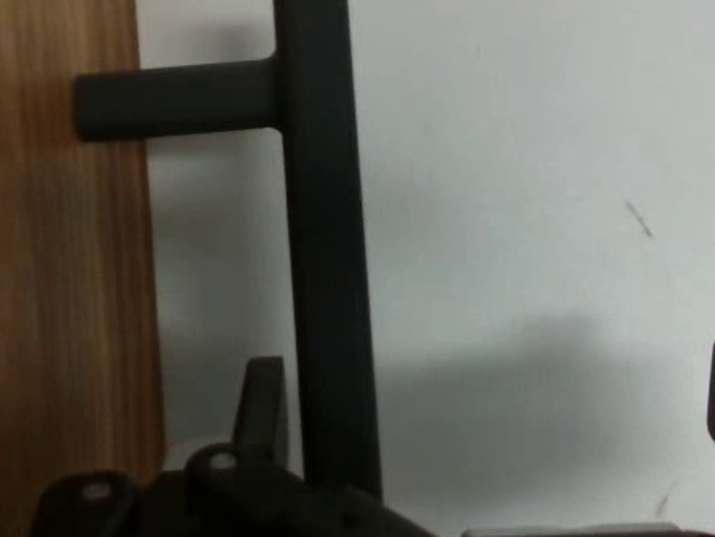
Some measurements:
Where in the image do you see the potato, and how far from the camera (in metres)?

I can't answer that: there isn't a potato in the photo.

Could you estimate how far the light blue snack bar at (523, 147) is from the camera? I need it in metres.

There isn't a light blue snack bar in this view.

